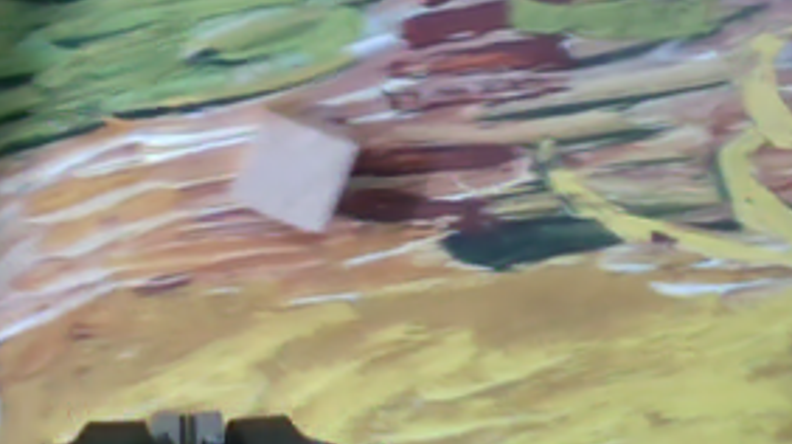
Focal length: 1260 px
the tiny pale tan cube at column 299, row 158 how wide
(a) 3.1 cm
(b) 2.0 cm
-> a
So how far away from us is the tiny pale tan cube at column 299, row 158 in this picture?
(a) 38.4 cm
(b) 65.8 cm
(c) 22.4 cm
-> a
